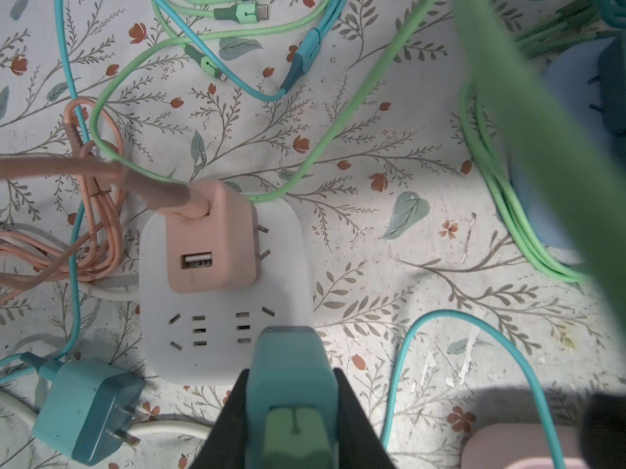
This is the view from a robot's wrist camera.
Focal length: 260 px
* **the white socket block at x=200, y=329 L/R of the gripper:** left
* **the teal plastic plug at x=85, y=416 L/R of the gripper:** left
* **tool-frame up/down offset to the teal plastic plug at x=85, y=416 (inches; count down as positive):** +2.7
* **forward gap from fingertips along the approach axis to the teal plastic plug at x=85, y=416 (inches):** 1.3
